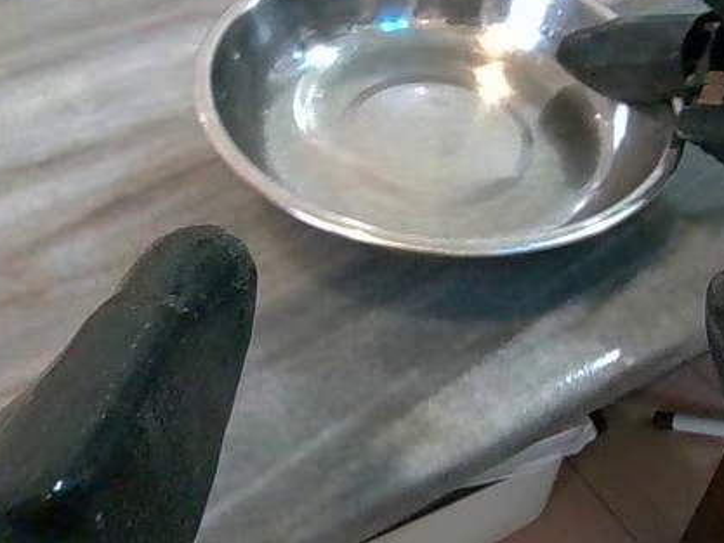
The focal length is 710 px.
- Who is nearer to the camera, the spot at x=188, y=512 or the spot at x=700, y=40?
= spot at x=188, y=512
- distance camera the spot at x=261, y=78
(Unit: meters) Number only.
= 0.277
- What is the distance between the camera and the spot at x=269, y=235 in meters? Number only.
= 0.255
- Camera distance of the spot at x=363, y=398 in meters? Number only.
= 0.204
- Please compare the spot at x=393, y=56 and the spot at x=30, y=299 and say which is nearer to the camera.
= spot at x=30, y=299
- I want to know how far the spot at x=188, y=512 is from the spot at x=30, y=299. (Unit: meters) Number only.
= 0.179
